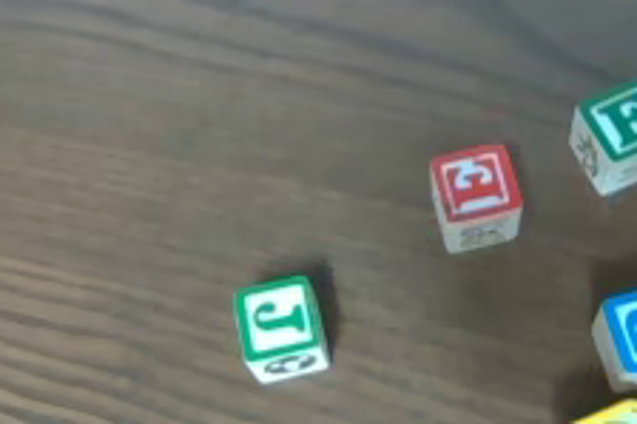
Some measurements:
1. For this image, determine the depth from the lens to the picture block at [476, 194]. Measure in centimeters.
36 cm
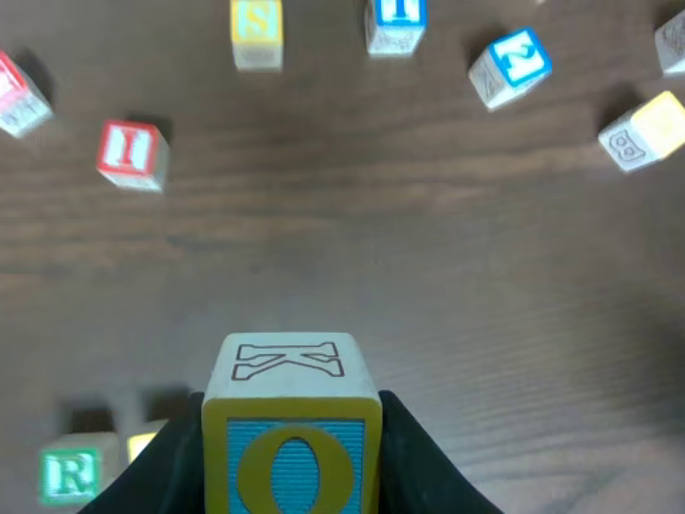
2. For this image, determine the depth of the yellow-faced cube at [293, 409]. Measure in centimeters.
7 cm
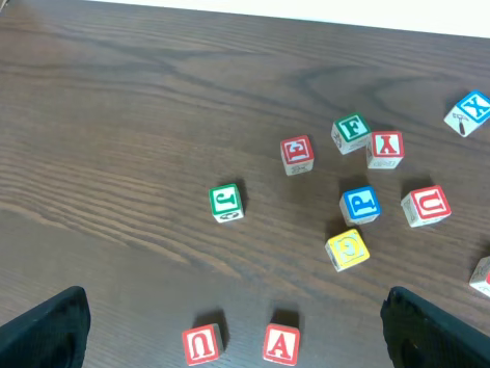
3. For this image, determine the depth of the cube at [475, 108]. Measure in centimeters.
35 cm
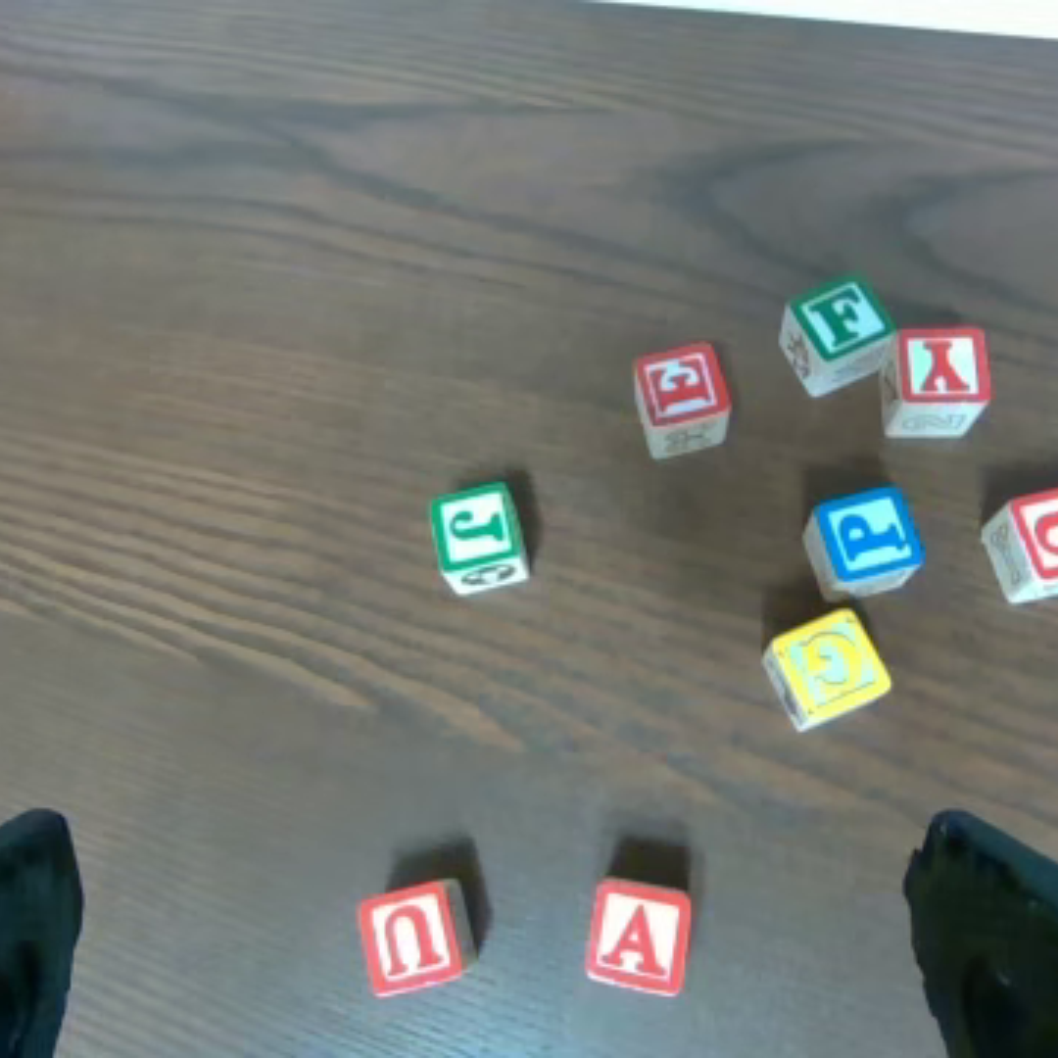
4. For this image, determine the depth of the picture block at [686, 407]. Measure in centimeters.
35 cm
